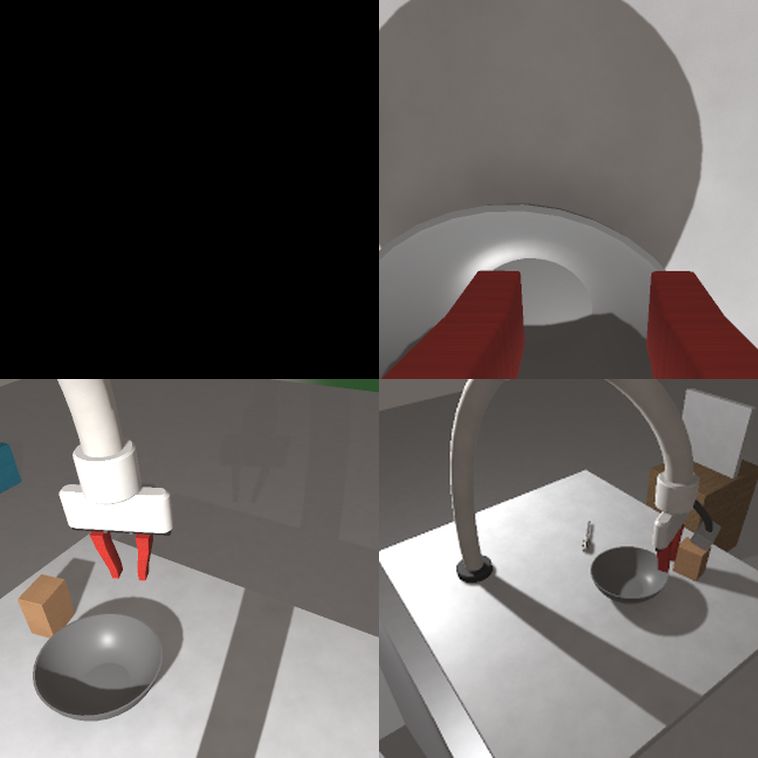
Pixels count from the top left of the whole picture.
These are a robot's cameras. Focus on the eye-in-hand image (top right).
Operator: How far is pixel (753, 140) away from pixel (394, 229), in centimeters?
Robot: 20.9 cm.
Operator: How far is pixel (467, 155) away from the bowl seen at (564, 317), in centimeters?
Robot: 11.4 cm.
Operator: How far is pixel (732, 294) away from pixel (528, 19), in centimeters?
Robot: 19.8 cm.
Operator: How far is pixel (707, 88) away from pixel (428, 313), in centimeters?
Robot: 20.1 cm.
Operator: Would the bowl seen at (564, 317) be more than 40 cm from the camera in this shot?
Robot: No.
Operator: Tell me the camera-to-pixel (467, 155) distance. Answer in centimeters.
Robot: 23.0 cm.
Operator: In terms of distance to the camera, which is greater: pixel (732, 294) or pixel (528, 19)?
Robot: Pixel (732, 294).
